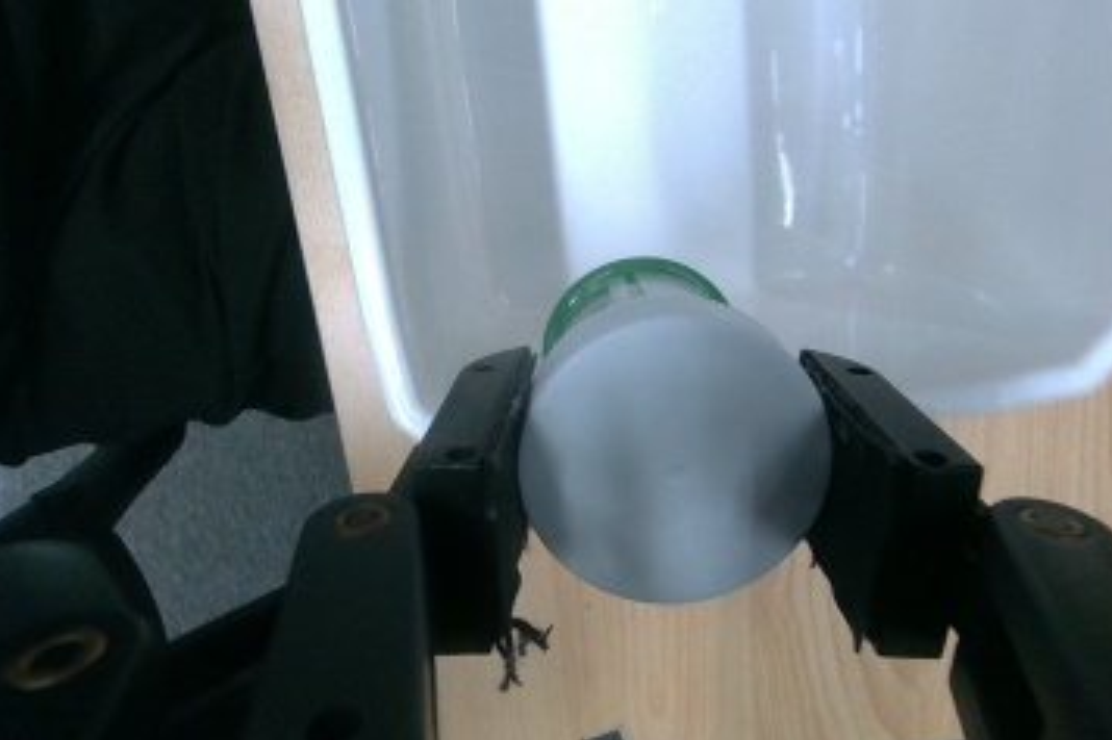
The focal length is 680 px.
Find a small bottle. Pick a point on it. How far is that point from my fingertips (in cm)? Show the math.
Where the fingertips would meet: at (648, 426), depth ≈ 11.2 cm
Small bottle: at (676, 435), depth ≈ 8.7 cm
Ahead = object depth − fingertip depth = 8.7 − 11.2 = -2.5 cm
Right of the fingertips ≈ 0.1 cm
Down from the fingertips ≈ -0.1 cm
Total distance = √(ahead² + right² + down²) = √((-2.5)² + 0.1² + (-0.1)²) = 2.5 cm
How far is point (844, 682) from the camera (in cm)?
33.6
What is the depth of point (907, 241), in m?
0.275
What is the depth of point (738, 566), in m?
0.091
